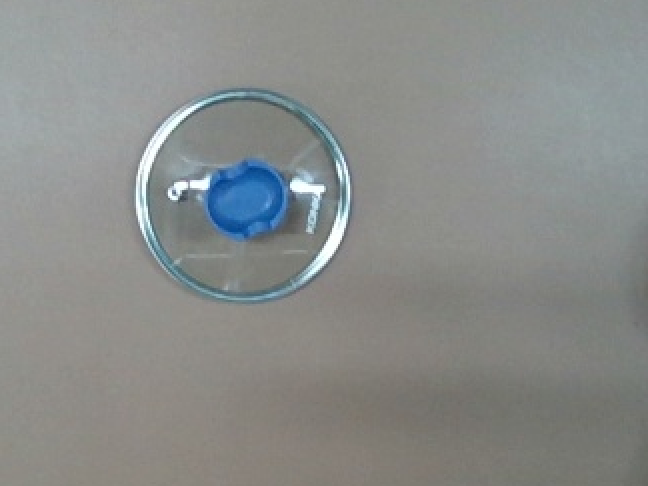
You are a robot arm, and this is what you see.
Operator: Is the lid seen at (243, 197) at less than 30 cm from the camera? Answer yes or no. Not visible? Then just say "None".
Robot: No.
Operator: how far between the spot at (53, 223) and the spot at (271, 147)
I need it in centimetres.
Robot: It comes to 18.8 cm.
